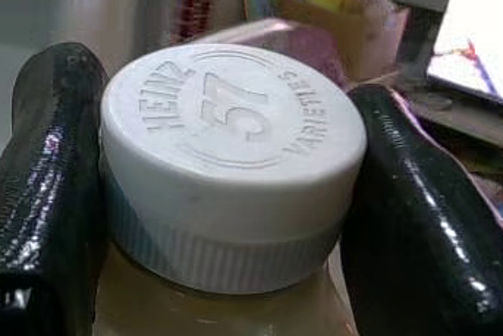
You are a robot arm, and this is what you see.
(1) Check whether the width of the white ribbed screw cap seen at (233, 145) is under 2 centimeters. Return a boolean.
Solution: False
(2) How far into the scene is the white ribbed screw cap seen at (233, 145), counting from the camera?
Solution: Roughly 7.4 centimeters.
